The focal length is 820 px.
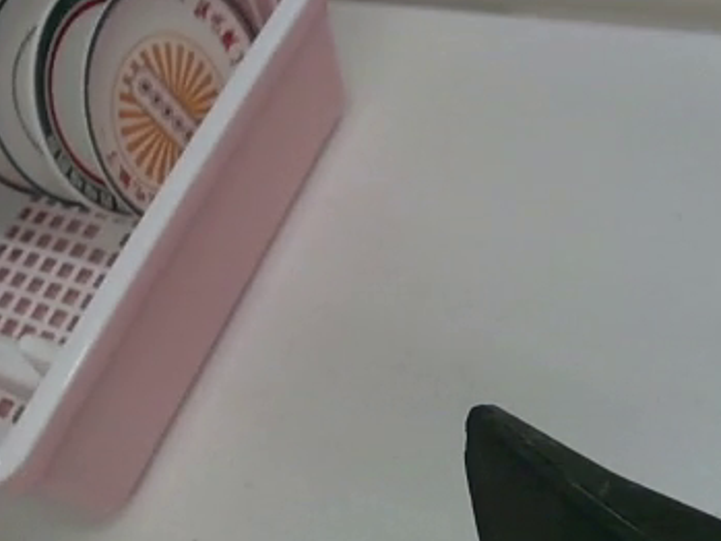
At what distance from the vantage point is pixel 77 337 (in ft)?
1.357

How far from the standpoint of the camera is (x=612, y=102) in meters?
0.612

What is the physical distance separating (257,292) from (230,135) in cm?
14.1

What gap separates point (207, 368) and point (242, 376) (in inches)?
1.10

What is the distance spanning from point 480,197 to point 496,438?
1.549 ft

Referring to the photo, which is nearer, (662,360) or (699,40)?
(662,360)

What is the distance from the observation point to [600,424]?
483mm

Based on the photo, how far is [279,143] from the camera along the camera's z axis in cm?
56.3

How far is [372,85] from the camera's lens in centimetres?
68.0

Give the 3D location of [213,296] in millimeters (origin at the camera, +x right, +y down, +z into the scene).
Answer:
(-98, 17, 538)

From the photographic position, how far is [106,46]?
51.7cm

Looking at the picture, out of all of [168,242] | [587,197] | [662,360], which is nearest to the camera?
[168,242]

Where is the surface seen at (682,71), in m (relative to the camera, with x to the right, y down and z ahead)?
(0.224, -0.139, 0.613)

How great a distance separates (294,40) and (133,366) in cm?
22.9

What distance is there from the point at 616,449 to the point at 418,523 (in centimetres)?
11.9

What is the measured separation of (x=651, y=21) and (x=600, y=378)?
0.302 meters

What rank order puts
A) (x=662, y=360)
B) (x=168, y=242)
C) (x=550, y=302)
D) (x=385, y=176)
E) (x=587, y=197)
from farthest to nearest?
(x=385, y=176), (x=587, y=197), (x=550, y=302), (x=662, y=360), (x=168, y=242)

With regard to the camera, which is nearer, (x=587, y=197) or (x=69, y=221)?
(x=587, y=197)

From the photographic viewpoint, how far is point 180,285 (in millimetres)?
490

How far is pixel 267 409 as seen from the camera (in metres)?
0.535

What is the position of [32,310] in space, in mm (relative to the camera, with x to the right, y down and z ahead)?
(-255, 31, 610)

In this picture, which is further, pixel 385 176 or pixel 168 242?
pixel 385 176

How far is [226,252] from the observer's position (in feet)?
1.756
